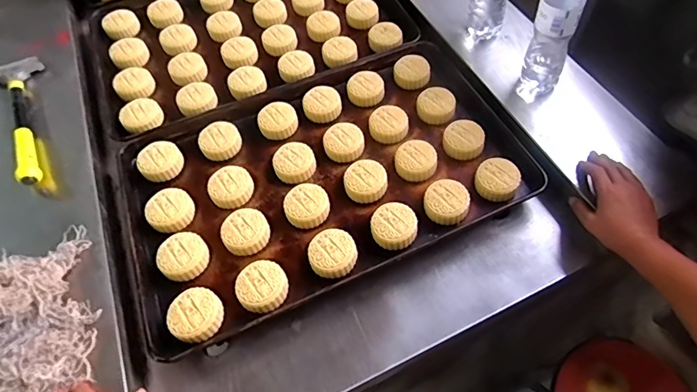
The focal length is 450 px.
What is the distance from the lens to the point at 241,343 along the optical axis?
2.069ft

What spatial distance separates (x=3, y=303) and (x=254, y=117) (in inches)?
16.77

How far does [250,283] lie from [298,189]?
161mm

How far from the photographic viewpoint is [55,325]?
584 mm

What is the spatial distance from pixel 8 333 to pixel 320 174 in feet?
1.448

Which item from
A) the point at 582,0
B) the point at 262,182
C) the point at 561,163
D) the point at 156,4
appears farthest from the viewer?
the point at 561,163

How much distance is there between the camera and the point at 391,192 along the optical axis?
28.30 inches

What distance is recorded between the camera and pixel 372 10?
929mm

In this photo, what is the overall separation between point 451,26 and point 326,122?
312mm

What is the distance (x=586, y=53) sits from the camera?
60.33 inches

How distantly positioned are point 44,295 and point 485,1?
784mm

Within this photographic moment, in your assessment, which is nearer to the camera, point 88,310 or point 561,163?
point 88,310

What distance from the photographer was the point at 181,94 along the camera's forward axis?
33.01 inches

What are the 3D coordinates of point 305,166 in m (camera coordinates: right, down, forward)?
(-0.067, -0.047, 0.733)

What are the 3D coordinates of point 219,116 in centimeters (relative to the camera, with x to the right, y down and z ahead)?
(-22.2, -13.9, 81.7)

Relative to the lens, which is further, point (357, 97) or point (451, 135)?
point (357, 97)

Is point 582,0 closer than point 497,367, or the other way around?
point 582,0

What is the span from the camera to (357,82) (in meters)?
0.812

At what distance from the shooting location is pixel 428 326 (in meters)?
0.613

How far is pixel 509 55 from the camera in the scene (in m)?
0.821

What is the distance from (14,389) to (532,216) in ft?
2.302

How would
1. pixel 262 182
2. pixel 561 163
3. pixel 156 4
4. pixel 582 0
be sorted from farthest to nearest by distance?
pixel 561 163, pixel 156 4, pixel 262 182, pixel 582 0

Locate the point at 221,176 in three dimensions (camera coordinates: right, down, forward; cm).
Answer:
(-19.7, -3.1, 73.3)
